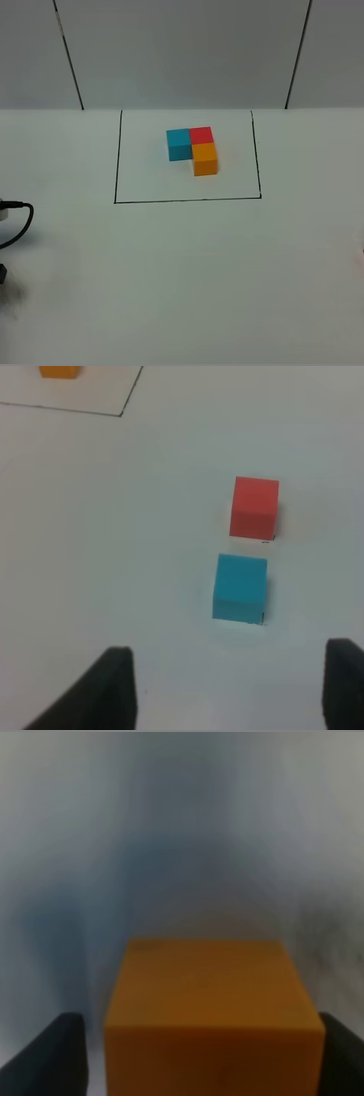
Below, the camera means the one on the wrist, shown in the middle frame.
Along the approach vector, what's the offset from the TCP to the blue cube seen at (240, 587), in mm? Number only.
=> 227
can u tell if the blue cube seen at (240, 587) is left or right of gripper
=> right
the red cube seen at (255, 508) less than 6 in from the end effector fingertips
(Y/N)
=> N
